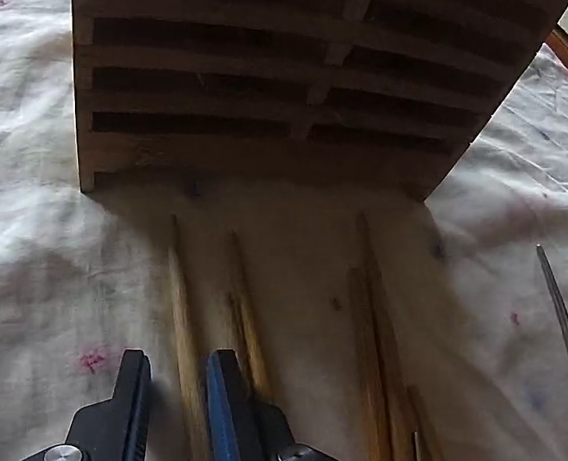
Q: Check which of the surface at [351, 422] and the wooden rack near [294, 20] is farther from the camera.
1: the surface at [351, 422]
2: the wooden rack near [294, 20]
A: 1
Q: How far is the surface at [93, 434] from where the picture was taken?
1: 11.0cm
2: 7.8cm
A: 2
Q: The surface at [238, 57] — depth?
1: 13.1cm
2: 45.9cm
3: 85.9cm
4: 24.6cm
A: 1
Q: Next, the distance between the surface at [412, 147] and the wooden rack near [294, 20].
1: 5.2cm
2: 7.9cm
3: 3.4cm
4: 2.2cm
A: 2
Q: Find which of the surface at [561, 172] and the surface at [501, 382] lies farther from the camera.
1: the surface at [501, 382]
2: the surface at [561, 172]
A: 2
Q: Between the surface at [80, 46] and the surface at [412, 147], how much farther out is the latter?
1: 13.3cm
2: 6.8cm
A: 2
